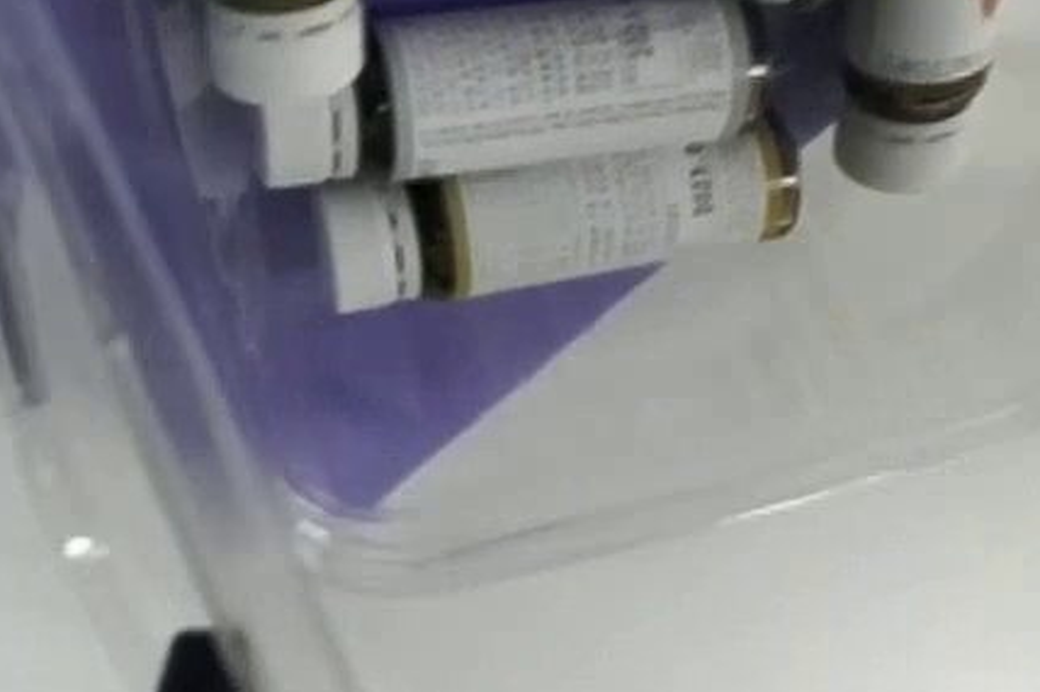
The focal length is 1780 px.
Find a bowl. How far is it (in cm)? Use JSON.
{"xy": [1007, 324], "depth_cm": 36.4}
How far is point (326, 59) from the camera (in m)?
0.245
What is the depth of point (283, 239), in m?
0.304
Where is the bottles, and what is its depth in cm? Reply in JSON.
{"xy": [557, 81], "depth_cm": 25.9}
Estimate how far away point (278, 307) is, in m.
0.315
